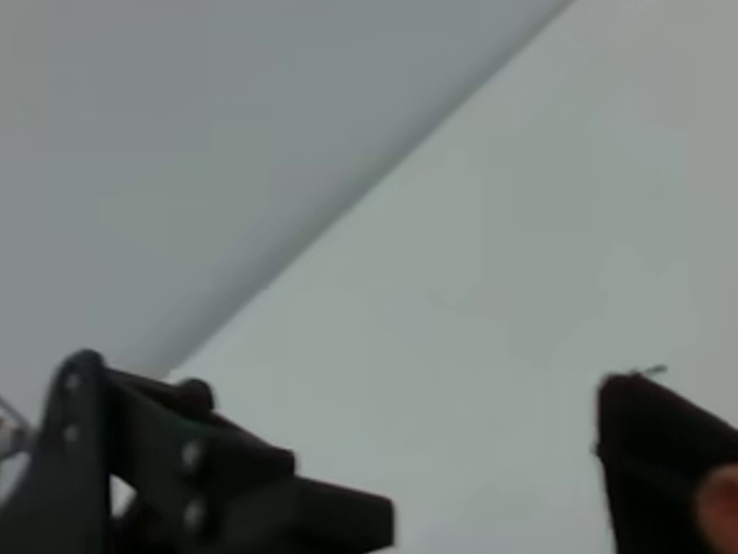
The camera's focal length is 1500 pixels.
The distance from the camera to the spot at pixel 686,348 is twenty-one inches.
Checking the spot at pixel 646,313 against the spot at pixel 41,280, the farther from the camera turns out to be the spot at pixel 41,280.
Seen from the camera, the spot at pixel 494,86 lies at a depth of thirty-one inches.
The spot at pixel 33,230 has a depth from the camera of twenty-eight inches.
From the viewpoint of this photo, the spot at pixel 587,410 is twenty-two inches away.
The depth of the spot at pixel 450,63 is thirty-one inches.
